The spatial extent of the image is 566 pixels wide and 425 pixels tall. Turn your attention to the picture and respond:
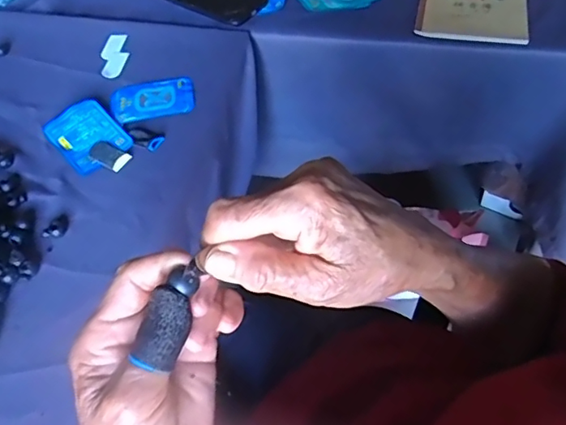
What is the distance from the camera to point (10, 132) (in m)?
0.63

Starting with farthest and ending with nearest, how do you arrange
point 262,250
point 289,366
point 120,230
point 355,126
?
point 355,126 > point 120,230 > point 289,366 > point 262,250

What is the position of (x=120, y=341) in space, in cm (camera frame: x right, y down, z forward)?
(-7.6, 6.0, 26.4)

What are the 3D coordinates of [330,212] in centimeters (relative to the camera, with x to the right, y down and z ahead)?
(2.2, 0.0, 24.1)

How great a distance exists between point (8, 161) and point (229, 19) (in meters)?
0.33

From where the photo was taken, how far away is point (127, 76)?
2.189ft

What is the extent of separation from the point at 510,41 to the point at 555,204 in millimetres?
290

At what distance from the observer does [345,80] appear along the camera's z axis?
0.75m

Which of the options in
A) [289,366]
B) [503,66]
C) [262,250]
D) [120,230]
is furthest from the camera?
[503,66]

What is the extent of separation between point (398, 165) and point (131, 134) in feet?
1.53

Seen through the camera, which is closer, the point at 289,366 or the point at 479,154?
the point at 289,366

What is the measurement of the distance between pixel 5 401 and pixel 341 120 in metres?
0.56

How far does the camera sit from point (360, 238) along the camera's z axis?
24.5cm

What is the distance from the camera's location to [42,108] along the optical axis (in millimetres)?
645

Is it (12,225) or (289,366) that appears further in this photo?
(12,225)

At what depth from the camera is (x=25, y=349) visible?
470 mm

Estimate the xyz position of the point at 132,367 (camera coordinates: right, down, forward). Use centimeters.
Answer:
(-6.5, 6.8, 24.7)

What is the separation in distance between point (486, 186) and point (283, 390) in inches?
29.69

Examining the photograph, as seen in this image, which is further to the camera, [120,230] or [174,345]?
[120,230]

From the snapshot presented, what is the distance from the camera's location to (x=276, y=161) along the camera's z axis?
2.934 feet

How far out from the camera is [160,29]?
0.72 meters

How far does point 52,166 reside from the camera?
58.7 centimetres

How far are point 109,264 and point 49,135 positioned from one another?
0.20 m
